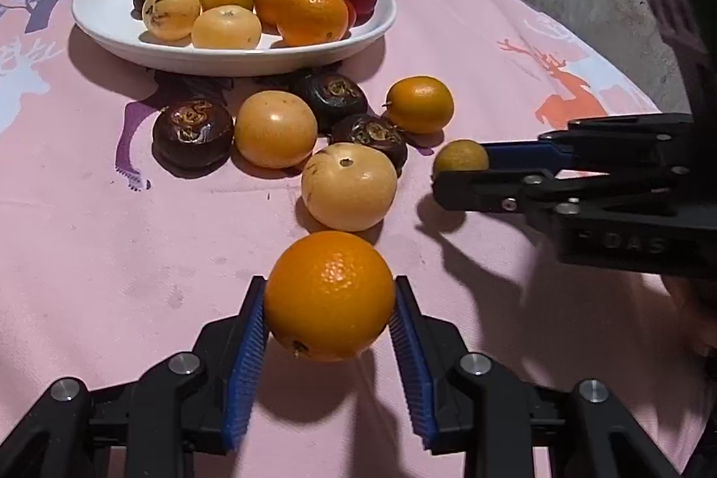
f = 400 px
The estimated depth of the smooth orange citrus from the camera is 0.223 meters.
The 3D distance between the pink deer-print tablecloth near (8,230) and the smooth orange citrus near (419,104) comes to 0.222 meters.
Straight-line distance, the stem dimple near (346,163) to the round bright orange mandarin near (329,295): 0.082 meters.
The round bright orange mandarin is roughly 0.034 meters across.
